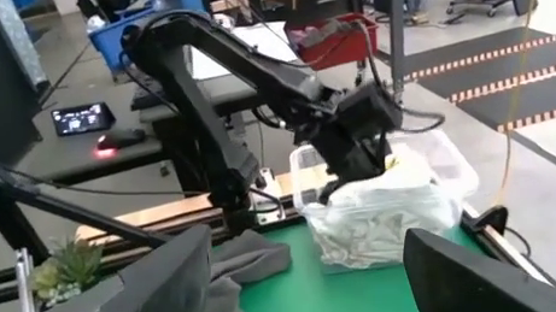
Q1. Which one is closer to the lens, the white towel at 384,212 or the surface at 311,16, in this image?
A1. The white towel at 384,212, I think.

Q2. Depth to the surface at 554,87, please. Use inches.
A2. About 113.0 inches.

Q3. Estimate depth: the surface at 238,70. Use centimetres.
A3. 55.3 centimetres or so.

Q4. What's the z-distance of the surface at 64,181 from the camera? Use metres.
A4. 0.957 metres from the camera.

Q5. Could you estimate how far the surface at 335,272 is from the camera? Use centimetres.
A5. It's roughly 63.1 centimetres from the lens.

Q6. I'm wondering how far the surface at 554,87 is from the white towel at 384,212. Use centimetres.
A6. Straight line: 303.2 centimetres.

